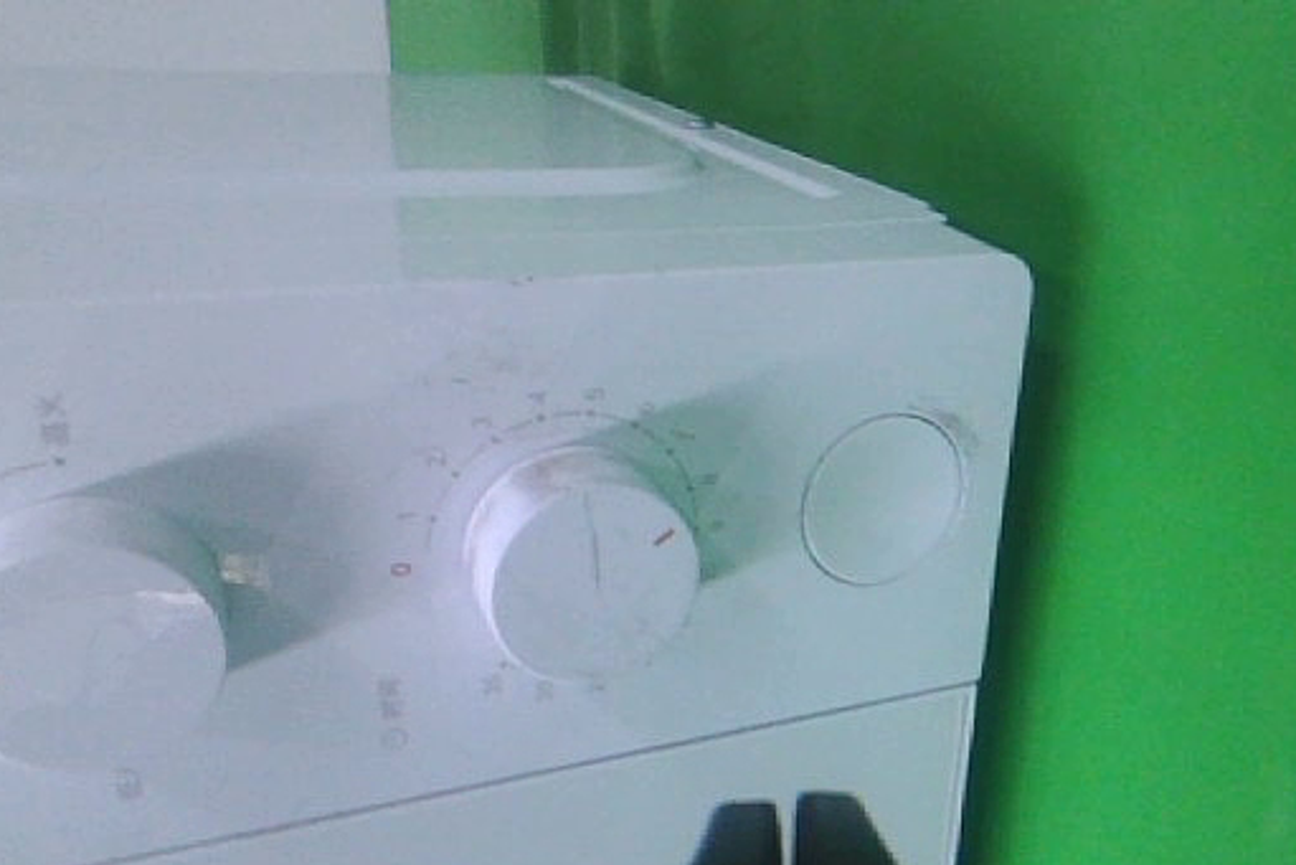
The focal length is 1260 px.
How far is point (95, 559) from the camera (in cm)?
17.6
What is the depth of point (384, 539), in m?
0.208
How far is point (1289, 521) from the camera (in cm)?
20.3
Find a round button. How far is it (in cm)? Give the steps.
Location: (883, 495)
Opposite edges: (815, 564), (948, 431)
Size in pixels = sqrt((948 - 815)^2 + (564 - 431)^2) = 188 px
Physical size ≈ 3.6 cm
Depth = focal length * physical size / size in pixels = 1260 * 3.6 / 188 = 24.1 cm
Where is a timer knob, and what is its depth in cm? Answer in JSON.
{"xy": [584, 556], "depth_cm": 20.5}
